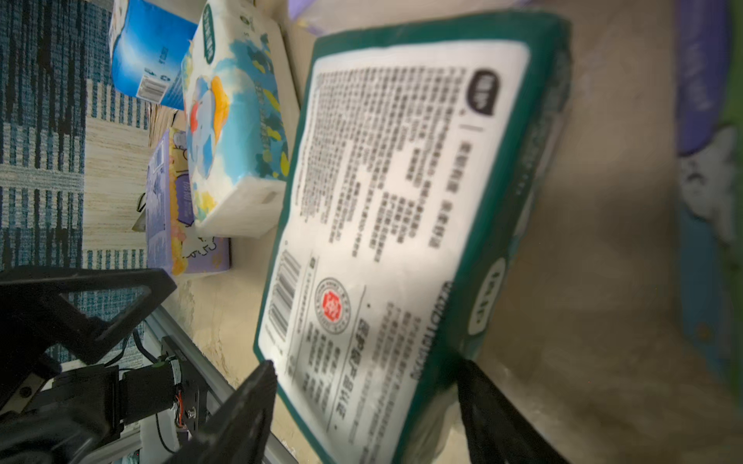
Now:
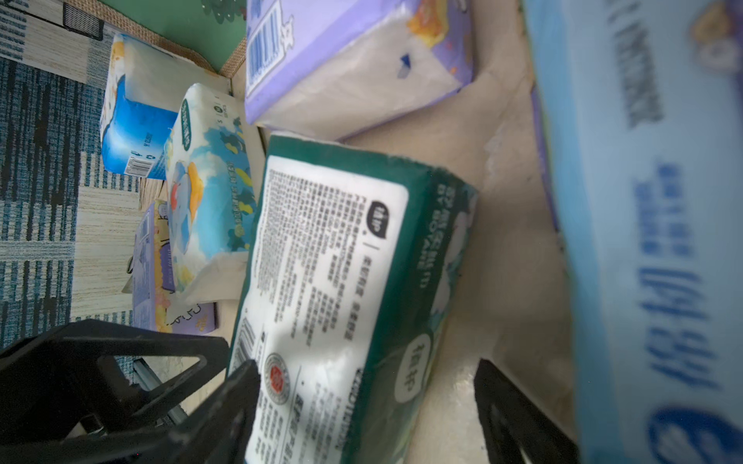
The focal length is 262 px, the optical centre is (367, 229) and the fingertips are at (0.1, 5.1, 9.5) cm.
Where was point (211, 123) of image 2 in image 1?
[237, 34]
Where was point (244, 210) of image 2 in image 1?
[272, 136]
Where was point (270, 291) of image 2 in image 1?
[321, 211]
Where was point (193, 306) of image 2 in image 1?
[209, 242]
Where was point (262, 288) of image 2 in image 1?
[307, 214]
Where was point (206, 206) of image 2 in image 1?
[233, 125]
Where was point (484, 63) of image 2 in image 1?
out of view
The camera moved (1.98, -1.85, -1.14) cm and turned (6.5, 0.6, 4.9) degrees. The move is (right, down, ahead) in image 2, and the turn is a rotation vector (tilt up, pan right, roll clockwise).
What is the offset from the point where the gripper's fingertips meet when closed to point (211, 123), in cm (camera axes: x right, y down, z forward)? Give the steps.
Same point in image 1: (237, 34)
Lens distortion: small, but non-square pixels can throw off triangulation
Estimated depth: about 19.8 cm
Right of the camera: about -11.8 cm
Down from the camera: about -7.5 cm
From the fingertips = (right, down, depth) - fingertips = (-11.8, -7.5, 19.8) - (0.1, 5.1, 9.5) = (-11.9, -12.6, 10.3) cm
Would the fingertips close on that exact spot? no
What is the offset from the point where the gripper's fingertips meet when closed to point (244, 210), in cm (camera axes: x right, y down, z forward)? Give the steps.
Same point in image 1: (272, 136)
Lens distortion: small, but non-square pixels can throw off triangulation
Estimated depth: about 18.5 cm
Right of the camera = (x - centre x) * depth / focal length = (244 - 367) * 18.5 / 262 = -8.7 cm
Down from the camera = (y - centre y) * depth / focal length = (210 - 229) * 18.5 / 262 = -1.3 cm
From the fingertips = (right, down, depth) - fingertips = (-8.7, -1.3, 18.5) - (0.1, 5.1, 9.5) = (-8.8, -6.4, 9.0) cm
Would the fingertips close on that exact spot? no
